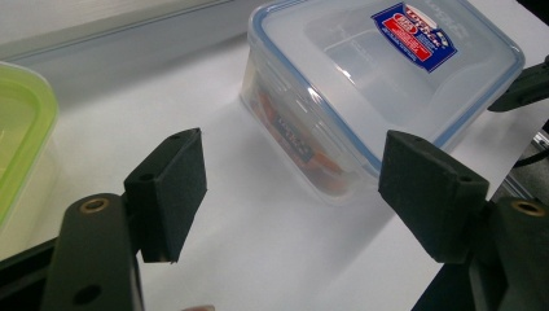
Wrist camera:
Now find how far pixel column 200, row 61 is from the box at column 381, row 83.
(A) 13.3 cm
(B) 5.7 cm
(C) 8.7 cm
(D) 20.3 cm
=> A
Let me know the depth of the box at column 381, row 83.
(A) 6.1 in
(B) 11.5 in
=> A
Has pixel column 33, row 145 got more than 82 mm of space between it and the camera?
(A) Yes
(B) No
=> A
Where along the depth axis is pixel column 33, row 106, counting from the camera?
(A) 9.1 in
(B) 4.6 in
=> B
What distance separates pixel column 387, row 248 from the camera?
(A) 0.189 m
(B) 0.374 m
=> A
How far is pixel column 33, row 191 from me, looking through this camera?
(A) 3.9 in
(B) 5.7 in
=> B
